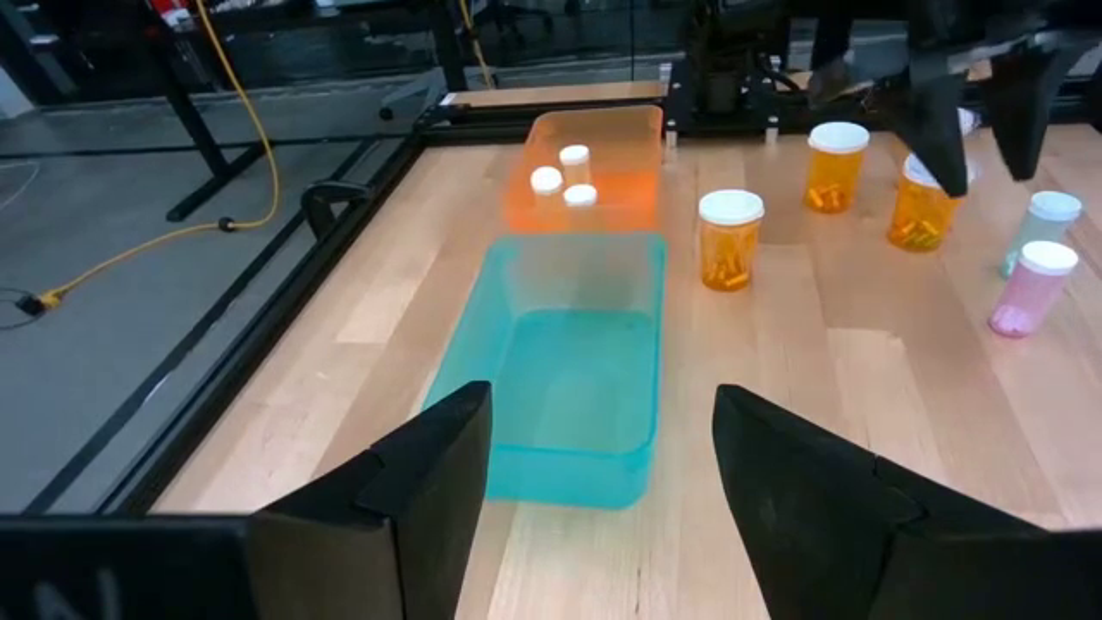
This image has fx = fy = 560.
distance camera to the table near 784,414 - 9.0 centimetres
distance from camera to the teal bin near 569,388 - 38.6 centimetres
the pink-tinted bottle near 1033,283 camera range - 33.8 centimetres
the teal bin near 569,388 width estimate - 14.6 centimetres
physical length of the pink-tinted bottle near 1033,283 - 6.6 centimetres
